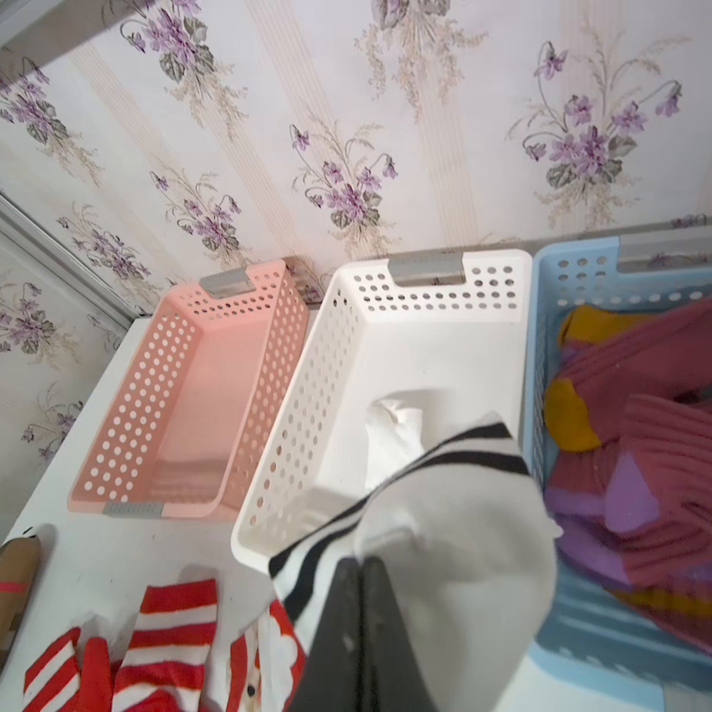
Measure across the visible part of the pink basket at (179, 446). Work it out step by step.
Real size ≈ 29.9 cm
Edges: (148, 516), (259, 264)
Size in the image = √((259 - 148)² + (516 - 264)²) = 275 px
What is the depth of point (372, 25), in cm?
32.1
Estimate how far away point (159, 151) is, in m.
0.467
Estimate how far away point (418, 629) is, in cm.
10.2
